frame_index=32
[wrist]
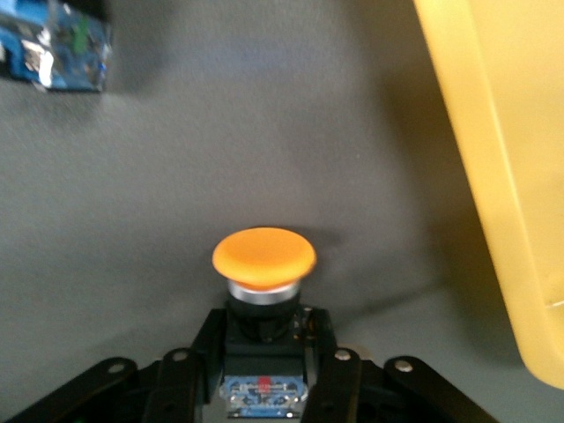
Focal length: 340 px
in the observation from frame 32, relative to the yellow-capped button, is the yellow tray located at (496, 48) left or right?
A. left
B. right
B.
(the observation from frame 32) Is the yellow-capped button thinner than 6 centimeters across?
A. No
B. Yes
B.
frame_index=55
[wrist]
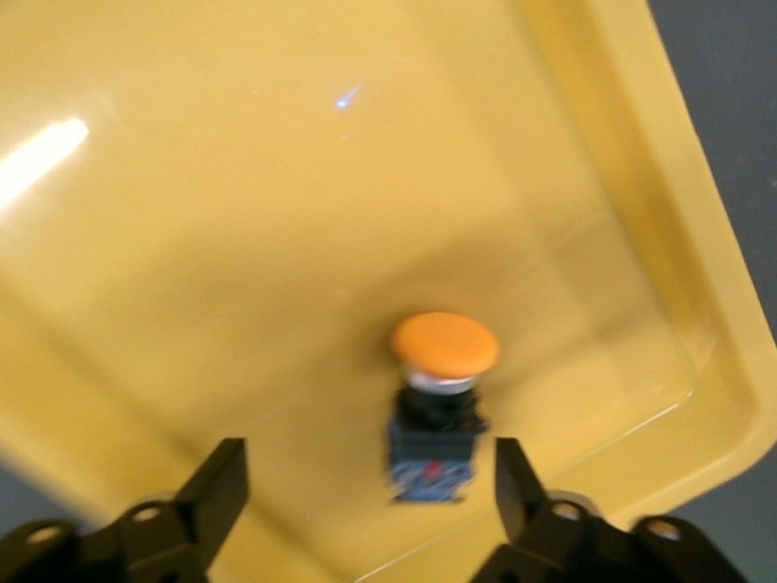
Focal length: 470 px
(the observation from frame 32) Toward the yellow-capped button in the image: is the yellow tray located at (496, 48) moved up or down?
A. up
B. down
B.
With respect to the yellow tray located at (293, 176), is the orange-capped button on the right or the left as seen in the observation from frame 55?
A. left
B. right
B.
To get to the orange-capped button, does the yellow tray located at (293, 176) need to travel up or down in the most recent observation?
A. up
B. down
B.
